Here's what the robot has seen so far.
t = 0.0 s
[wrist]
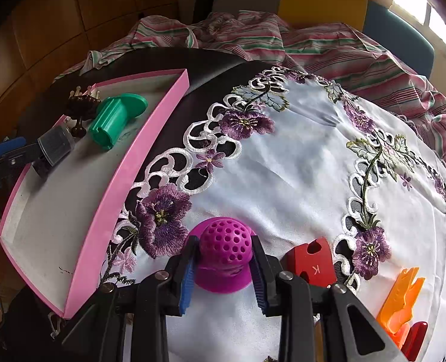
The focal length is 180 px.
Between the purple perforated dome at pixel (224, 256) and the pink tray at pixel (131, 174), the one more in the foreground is the purple perforated dome.
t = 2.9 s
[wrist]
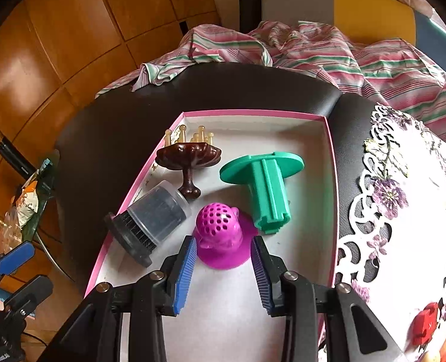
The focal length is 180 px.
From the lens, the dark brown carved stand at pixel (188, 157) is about 161 mm away.
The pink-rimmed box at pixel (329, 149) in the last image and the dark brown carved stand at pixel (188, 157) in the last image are 134 mm apart.
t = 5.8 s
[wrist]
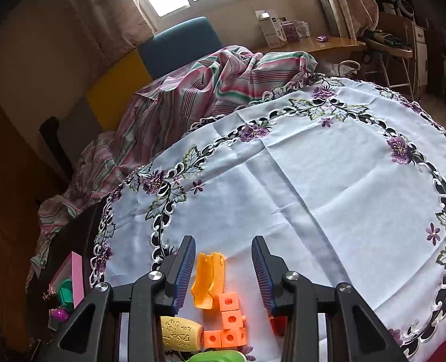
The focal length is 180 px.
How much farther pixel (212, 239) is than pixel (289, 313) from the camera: 184 mm.
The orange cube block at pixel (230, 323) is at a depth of 140 mm.
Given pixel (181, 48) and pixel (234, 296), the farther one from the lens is pixel (181, 48).
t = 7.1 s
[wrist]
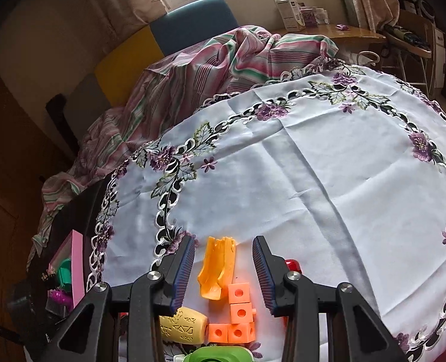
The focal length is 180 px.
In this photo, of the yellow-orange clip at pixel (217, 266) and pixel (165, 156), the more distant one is pixel (165, 156).
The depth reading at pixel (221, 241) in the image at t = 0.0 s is 95 mm.
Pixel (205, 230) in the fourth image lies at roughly 230 mm from the camera.
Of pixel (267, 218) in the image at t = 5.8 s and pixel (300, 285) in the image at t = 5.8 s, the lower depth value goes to pixel (300, 285) in the image at t = 5.8 s.
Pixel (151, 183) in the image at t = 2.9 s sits 205 mm from the camera.
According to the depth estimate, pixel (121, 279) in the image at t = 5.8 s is 250 mm from the camera.
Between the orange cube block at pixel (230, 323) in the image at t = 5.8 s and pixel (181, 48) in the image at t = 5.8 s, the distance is 992 mm.
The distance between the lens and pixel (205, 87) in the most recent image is 449 mm.
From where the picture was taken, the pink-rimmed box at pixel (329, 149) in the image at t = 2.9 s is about 156 mm away.
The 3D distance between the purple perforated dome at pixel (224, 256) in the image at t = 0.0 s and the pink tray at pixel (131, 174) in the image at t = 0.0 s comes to 108 mm.
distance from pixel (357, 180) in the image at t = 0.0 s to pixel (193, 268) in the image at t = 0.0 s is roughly 188 mm
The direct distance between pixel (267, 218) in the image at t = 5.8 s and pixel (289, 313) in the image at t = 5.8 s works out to 174 mm.
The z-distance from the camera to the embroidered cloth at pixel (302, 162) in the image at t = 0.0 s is 175 mm.
